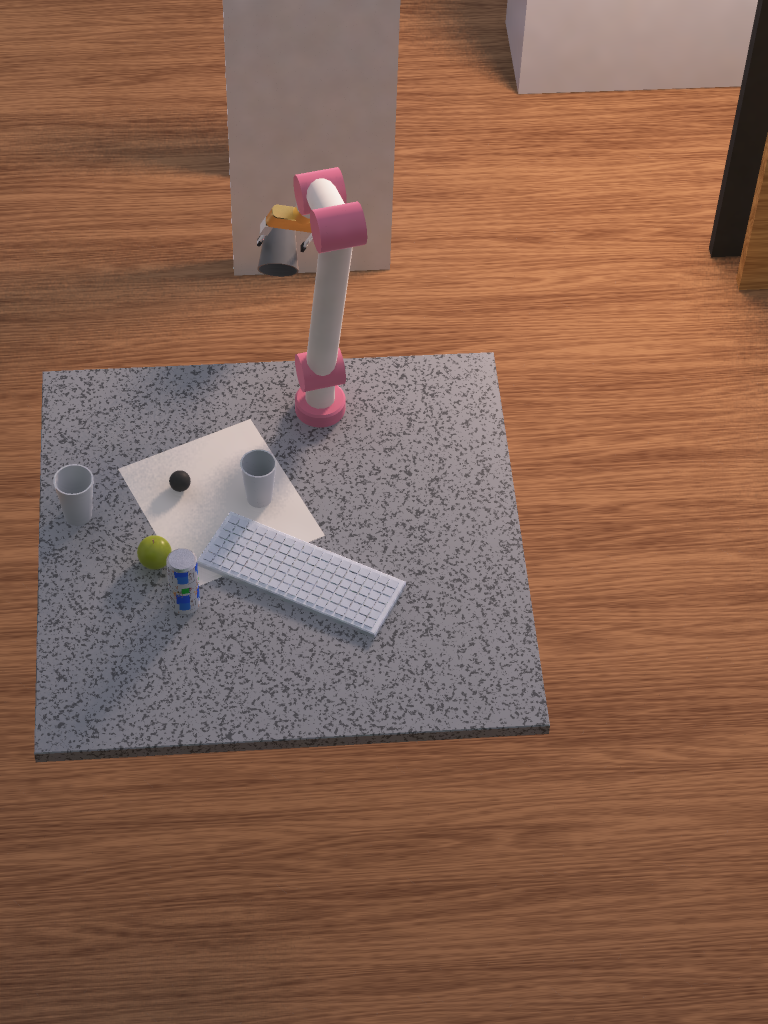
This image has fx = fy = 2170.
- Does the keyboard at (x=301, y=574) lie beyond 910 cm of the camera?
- No
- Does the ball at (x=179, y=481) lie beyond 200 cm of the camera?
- Yes
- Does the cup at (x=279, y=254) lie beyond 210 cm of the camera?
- Yes
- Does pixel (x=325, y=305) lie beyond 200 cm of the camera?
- Yes
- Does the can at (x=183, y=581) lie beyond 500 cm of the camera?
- No
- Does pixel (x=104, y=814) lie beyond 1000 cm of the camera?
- No
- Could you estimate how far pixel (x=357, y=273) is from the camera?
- Approx. 553 cm
